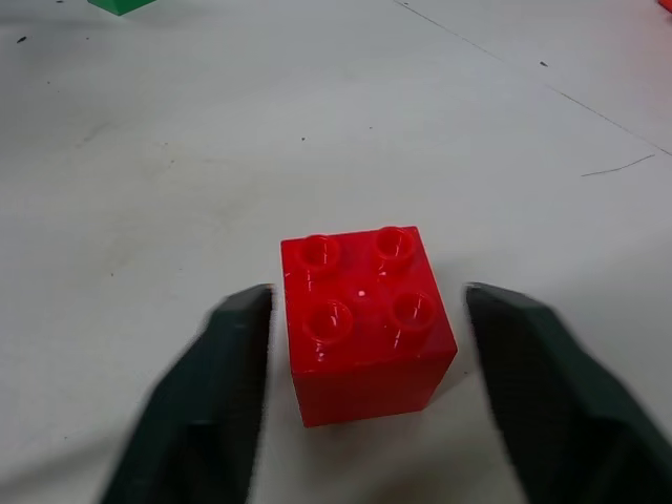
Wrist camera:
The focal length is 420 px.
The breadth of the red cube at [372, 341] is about 3.5 cm.
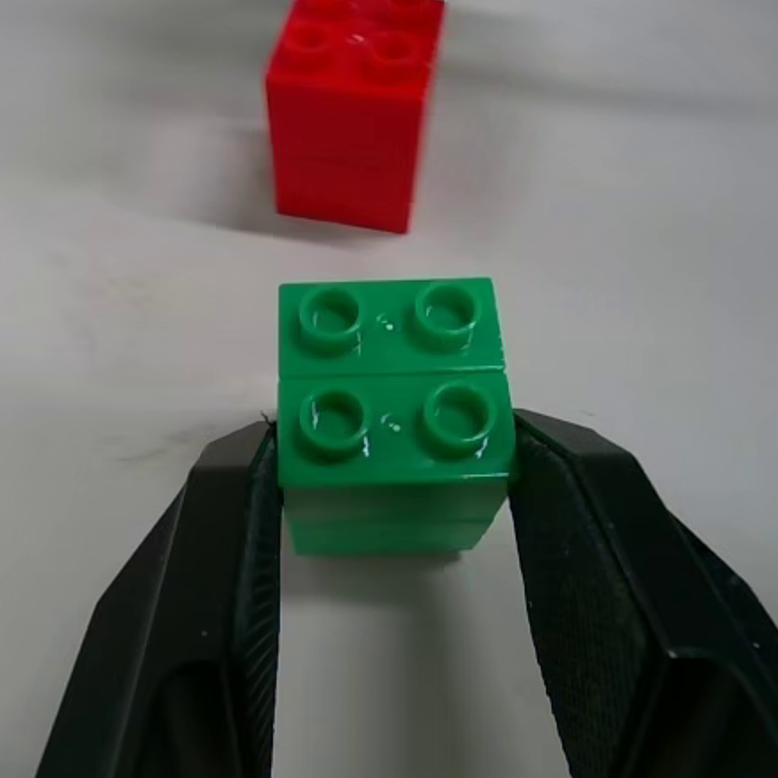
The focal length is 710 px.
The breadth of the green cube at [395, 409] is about 3.1 cm.
